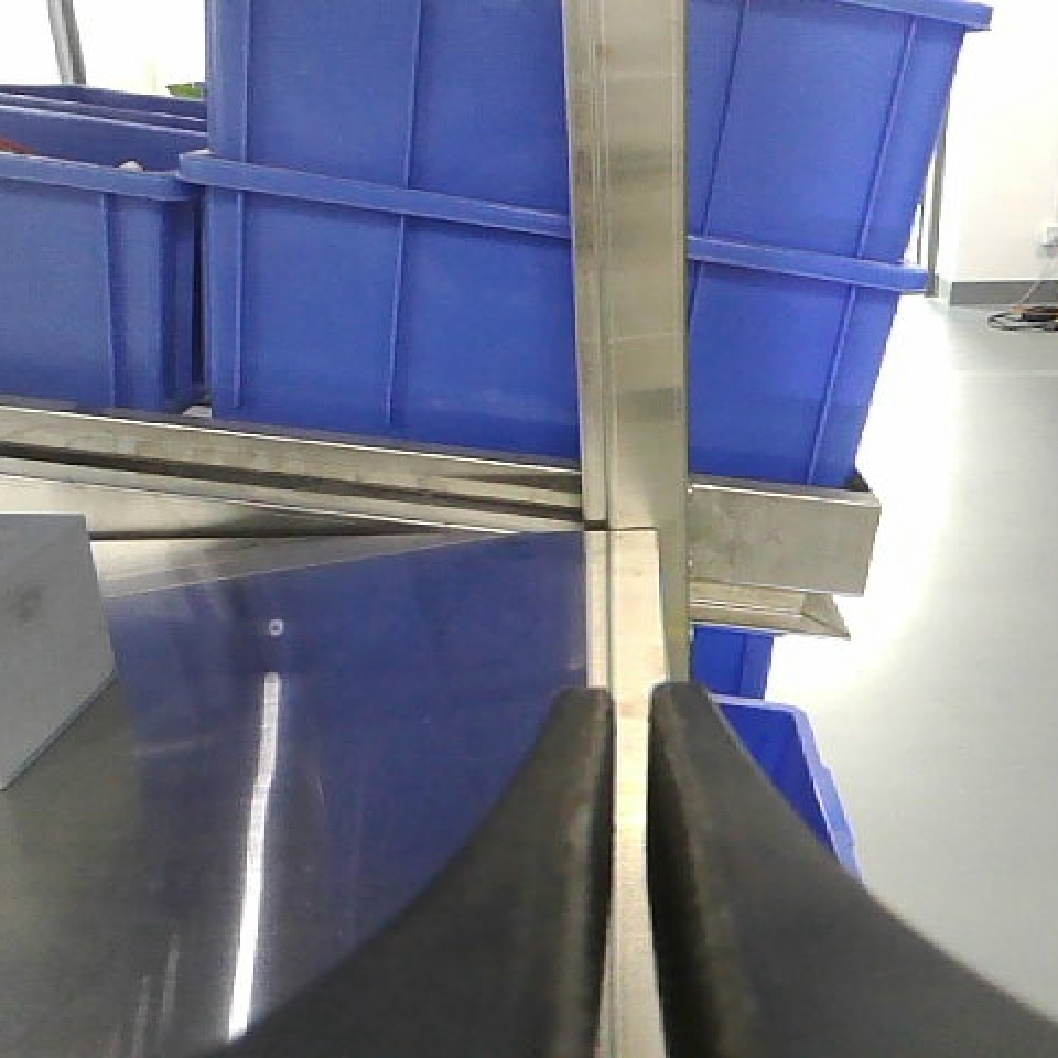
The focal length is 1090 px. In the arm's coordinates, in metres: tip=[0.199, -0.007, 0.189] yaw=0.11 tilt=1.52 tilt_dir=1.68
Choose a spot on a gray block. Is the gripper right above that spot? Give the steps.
Gray block: at (14, 633)
Going straight down, the gripper lands: below the image
Offset right in the image ≈ -0.237 m
Offset up in the image ≈ 0.280 m
Image right, in the arm's axes = (cos(yaw), sin(yaw)) = (cos(0.11), sin(0.11)) = (0.994, 0.110)
Image up, in the arm's axes = (-sin(yaw), cos(yaw)) = (-0.110, 0.994)
Move = offset right × image right + offset up × image up = -0.237 × (0.994, 0.110) + 0.280 × (-0.110, 0.994) = (-0.266, 0.252) m
Target = tip + move = (0.199, -0.007) + (-0.266, 0.252) = (-0.067, 0.245) m
Length of the move = √((-0.266)² + 0.252²) = 0.366 m
Lined up (within 0.02 m)? 0.366 ≥ 0.02, so no
